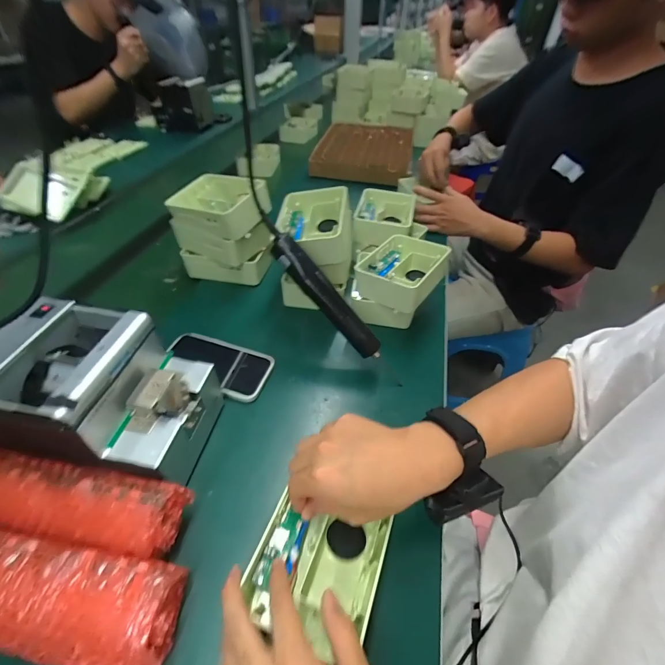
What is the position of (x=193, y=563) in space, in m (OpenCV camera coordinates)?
(-0.131, 0.217, 0.322)

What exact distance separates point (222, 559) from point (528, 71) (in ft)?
3.660

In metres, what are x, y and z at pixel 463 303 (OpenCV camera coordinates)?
(0.339, -0.075, 0.886)

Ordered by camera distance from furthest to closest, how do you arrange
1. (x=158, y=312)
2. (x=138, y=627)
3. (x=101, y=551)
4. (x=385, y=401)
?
(x=158, y=312) → (x=385, y=401) → (x=101, y=551) → (x=138, y=627)

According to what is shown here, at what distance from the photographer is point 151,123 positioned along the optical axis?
129.7 cm

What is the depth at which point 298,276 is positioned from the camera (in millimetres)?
453

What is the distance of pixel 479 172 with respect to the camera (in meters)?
1.802

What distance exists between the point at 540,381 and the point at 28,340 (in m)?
0.497

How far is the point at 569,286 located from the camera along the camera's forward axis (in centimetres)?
87.2

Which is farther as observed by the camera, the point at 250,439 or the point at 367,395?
the point at 367,395

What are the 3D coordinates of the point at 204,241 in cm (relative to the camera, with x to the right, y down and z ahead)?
(-21.1, -15.1, 56.7)

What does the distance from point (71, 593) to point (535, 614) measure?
0.362 m

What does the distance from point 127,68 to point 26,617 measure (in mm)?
1579

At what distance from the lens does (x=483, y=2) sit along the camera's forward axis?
1.830 metres

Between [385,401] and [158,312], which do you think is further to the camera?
[158,312]

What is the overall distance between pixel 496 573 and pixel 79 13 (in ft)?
6.808

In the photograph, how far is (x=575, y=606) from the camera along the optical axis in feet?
0.661

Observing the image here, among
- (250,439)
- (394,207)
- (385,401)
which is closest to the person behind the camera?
(250,439)

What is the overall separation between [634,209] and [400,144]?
29.03 inches

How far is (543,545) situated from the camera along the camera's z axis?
29.2cm

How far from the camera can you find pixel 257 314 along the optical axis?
2.037 ft

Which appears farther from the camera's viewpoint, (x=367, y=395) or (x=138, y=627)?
(x=367, y=395)

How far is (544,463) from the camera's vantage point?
1.356 ft
